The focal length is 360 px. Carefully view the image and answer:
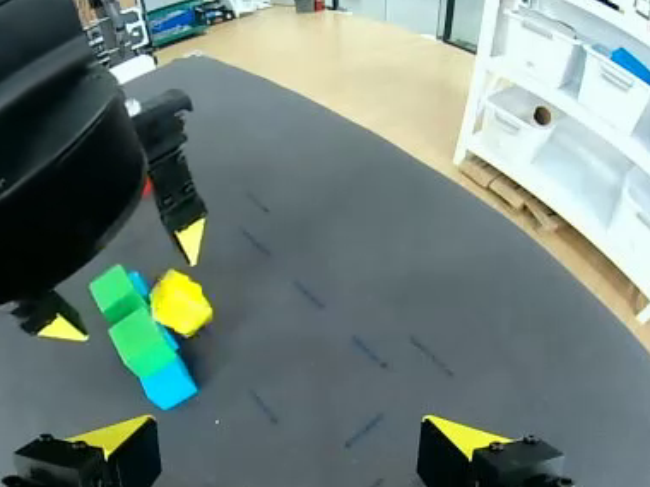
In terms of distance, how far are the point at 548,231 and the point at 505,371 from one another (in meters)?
1.35

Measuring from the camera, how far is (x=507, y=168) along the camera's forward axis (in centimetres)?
133.8

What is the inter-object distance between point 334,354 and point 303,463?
0.08 m

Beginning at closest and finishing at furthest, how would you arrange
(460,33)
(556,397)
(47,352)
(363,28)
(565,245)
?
1. (556,397)
2. (47,352)
3. (565,245)
4. (460,33)
5. (363,28)

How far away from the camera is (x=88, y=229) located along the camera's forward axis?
0.07m

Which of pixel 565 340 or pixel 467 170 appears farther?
pixel 467 170

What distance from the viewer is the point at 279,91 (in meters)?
0.53

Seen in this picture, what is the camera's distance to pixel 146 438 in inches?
3.31

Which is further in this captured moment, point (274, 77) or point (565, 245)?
point (274, 77)

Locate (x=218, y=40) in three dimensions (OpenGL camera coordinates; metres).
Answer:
(-0.916, 1.888, -2.816)

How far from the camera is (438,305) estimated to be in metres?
0.28

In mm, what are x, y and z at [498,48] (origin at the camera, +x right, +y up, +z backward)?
(697, 807, -1184)

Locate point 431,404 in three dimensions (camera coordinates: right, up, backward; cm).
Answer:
(7.6, -10.9, -22.7)

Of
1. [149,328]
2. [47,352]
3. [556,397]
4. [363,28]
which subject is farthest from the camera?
[363,28]

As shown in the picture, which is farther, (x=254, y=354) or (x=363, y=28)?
(x=363, y=28)

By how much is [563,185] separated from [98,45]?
10.887ft

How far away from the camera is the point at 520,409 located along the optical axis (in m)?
0.22

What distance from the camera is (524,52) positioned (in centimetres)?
103.7

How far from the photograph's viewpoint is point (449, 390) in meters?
0.23

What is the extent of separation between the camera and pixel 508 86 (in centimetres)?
135.9

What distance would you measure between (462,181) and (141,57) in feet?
6.58

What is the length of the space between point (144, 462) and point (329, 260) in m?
0.24

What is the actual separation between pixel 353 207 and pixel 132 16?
3225 millimetres
